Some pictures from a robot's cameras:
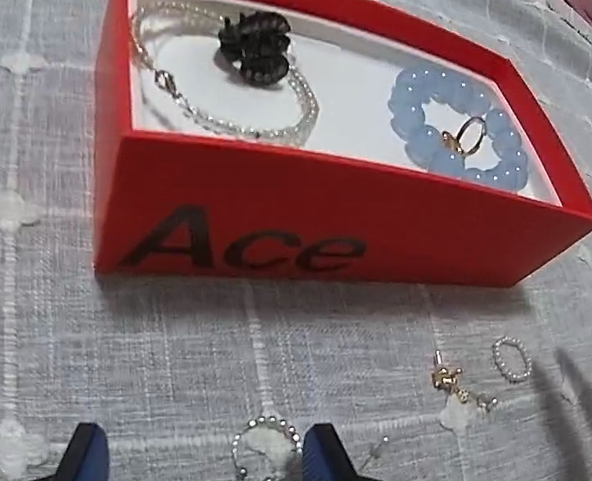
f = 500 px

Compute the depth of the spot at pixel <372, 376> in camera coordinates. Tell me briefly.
Its depth is about 15.7 centimetres.
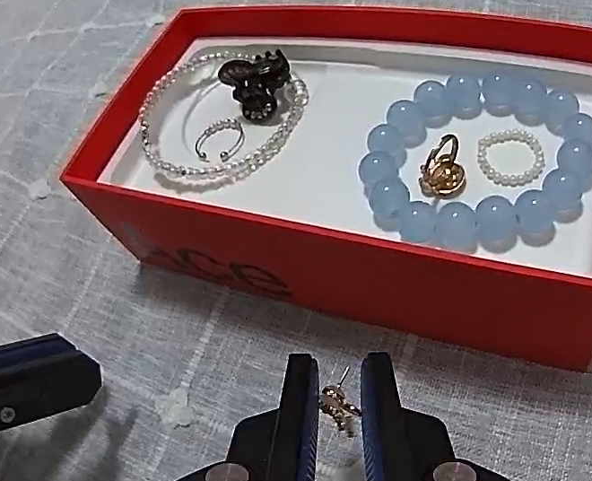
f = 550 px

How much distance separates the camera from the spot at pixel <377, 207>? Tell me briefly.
About 15.8 centimetres from the camera.
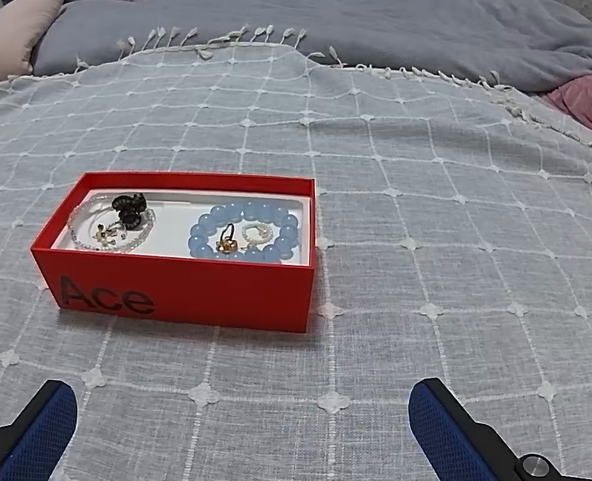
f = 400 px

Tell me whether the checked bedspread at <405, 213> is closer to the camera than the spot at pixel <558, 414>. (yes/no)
No
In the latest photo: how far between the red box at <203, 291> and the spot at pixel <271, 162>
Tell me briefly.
Approximately 20.8 centimetres.
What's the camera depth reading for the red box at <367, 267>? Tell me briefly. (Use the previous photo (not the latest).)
I'd estimate 14.1 centimetres.
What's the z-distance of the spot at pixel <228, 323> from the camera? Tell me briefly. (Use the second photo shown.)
19.8 centimetres, roughly.
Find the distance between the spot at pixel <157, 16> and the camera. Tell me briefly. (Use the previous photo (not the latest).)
33.5 centimetres.
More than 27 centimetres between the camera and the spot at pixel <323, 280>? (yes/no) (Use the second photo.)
No
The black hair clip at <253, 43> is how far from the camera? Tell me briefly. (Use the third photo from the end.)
The black hair clip at <253, 43> sits about 14.9 centimetres away.
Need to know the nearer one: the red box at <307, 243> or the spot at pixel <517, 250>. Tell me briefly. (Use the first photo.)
Closer: the red box at <307, 243>
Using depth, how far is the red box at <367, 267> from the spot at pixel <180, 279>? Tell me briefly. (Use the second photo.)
9.8 centimetres or so.
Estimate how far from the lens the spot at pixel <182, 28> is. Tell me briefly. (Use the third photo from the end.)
That's 15.0 centimetres.
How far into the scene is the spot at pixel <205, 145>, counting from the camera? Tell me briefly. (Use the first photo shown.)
Close to 9.9 centimetres.
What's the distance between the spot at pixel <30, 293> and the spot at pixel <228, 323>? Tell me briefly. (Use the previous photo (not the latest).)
The distance is about 10.9 centimetres.
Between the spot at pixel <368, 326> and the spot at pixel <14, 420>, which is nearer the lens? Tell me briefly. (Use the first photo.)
The spot at pixel <14, 420>, I think.
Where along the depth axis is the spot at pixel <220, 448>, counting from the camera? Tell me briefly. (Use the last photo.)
Estimated at 18.5 centimetres.
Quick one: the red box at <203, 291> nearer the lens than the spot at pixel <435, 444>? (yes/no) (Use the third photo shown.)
No
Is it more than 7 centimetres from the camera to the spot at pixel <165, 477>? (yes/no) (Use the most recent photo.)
Yes
